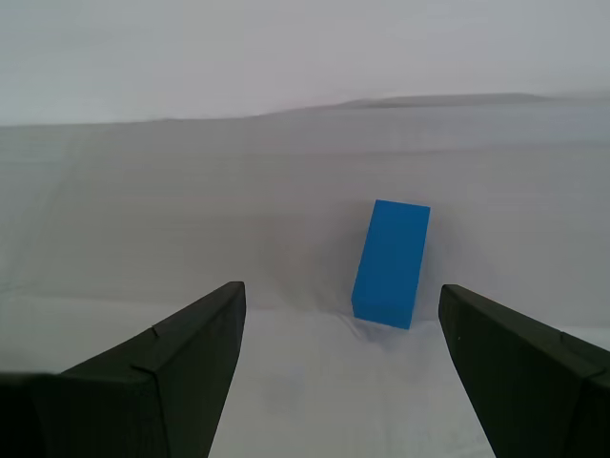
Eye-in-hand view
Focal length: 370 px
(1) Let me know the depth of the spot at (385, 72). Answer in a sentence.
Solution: The spot at (385, 72) sits about 329mm away.
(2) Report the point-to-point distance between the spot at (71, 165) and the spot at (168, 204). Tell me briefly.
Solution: About 147mm, straight-line.
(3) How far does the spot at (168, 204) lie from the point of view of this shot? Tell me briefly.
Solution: Looks like 360mm.
